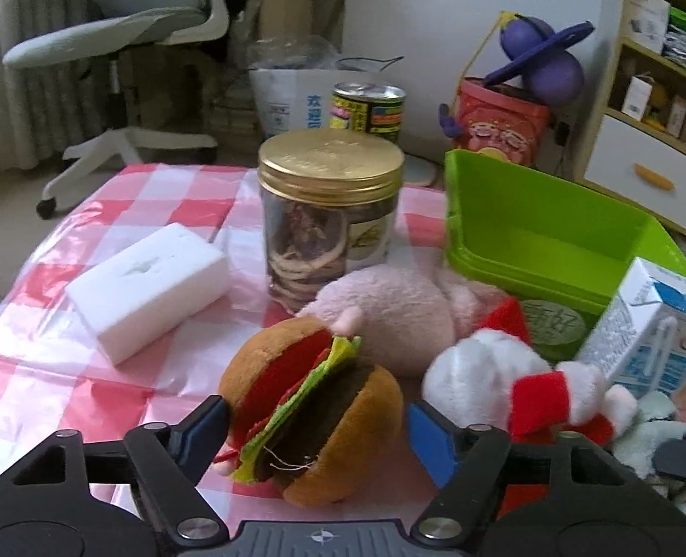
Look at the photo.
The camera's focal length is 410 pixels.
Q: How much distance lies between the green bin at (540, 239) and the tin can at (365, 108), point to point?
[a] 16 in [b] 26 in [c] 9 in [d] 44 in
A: [c] 9 in
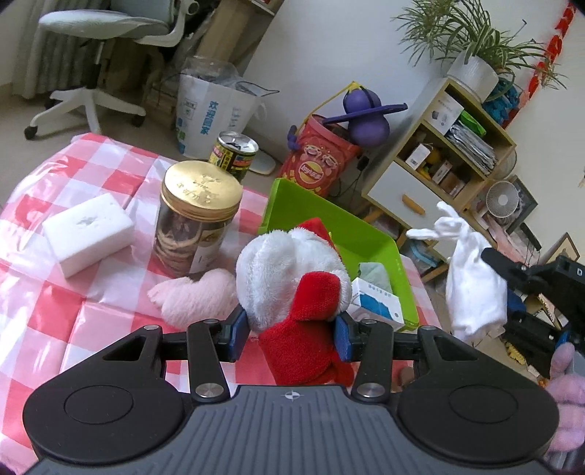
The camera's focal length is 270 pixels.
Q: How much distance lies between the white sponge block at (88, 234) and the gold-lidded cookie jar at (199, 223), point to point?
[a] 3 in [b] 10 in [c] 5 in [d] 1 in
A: [c] 5 in
